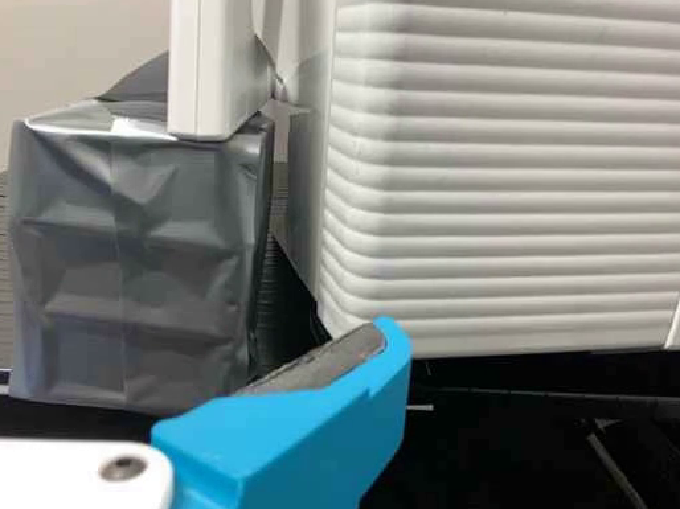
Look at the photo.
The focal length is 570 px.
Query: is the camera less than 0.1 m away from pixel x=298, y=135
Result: no
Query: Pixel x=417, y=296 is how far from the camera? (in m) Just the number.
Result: 0.194
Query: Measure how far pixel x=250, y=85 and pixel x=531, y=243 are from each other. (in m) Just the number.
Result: 0.113
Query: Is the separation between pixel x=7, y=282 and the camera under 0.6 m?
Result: yes
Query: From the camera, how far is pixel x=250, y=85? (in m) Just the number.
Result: 0.209
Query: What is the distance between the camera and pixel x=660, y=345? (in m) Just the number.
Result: 0.217
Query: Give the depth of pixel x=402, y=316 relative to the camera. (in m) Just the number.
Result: 0.196
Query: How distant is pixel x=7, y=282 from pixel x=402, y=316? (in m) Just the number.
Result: 0.265
